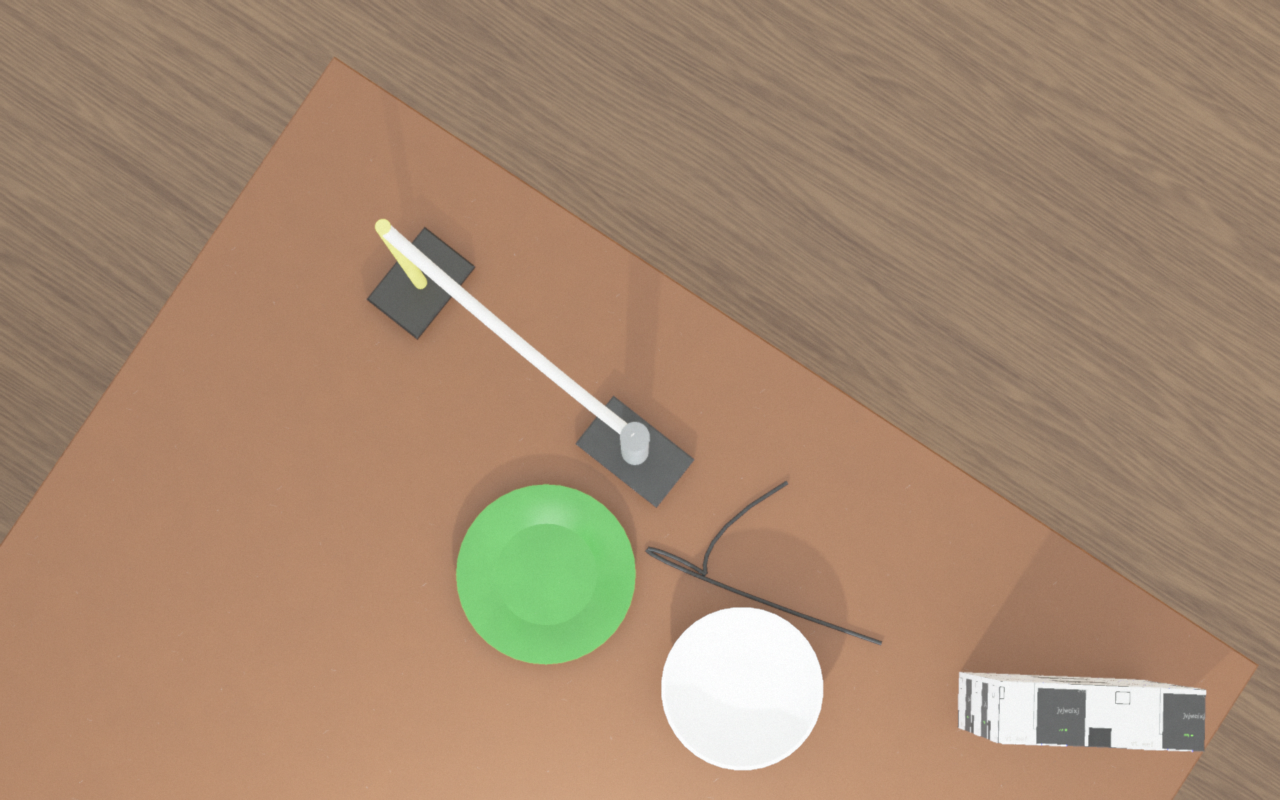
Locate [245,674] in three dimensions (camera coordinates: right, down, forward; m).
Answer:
(-0.410, 0.285, 2.593)

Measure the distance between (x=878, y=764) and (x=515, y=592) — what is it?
1.367 feet

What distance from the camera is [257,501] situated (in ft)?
8.555

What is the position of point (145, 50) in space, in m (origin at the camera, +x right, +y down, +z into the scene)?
(-0.708, -0.500, 3.569)

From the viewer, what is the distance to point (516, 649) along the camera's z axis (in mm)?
2580

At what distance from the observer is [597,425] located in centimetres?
259.9

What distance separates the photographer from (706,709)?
101.80 inches

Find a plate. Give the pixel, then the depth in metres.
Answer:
[545,574], 2.598 metres

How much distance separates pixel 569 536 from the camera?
260.1 cm

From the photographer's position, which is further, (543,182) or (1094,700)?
(543,182)

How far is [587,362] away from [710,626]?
1.001ft

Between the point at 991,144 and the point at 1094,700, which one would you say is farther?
the point at 991,144

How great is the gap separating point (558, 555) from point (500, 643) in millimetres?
109

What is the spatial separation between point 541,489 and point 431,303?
22.7 cm

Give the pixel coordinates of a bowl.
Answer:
(742, 688)

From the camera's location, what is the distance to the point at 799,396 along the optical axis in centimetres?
261.7

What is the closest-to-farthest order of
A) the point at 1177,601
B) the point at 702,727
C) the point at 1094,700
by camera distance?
1. the point at 1094,700
2. the point at 702,727
3. the point at 1177,601

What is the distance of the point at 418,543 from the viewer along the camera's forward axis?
2.604 m

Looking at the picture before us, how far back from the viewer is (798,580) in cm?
260.1
